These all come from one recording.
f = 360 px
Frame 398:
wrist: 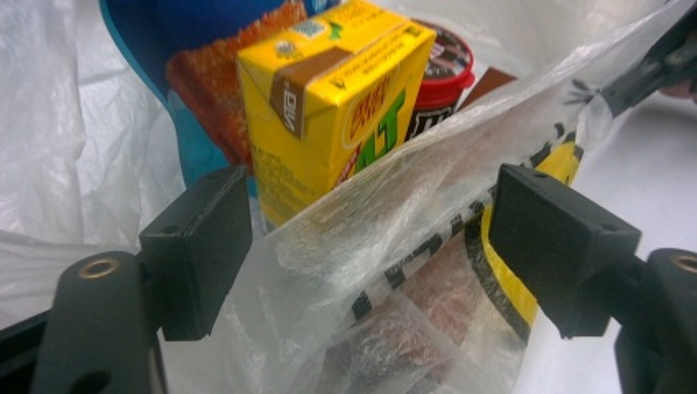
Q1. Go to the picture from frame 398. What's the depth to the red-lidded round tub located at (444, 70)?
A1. Maybe 0.18 m.

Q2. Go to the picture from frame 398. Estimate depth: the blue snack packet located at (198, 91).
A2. Maybe 0.13 m.

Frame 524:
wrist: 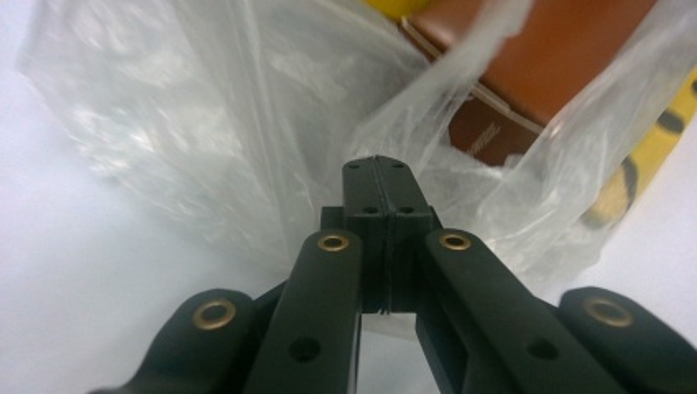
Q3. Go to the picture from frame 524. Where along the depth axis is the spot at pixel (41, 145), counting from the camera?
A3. Looks like 0.13 m.

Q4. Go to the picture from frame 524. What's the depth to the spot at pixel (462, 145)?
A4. Approximately 0.13 m.

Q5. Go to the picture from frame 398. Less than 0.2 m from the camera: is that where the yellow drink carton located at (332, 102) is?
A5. Yes.

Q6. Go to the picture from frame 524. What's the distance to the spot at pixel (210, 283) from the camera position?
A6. Approximately 0.12 m.

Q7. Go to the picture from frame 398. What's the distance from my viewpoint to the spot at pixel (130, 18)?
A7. 0.10 m or so.

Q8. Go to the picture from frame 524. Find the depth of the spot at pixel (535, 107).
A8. 0.10 m.

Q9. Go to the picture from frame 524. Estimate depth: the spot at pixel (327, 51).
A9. Looks like 0.15 m.

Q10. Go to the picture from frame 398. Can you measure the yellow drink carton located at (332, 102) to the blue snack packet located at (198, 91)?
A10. The distance is about 0.06 m.

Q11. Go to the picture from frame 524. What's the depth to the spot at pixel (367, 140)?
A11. I'd say 0.14 m.

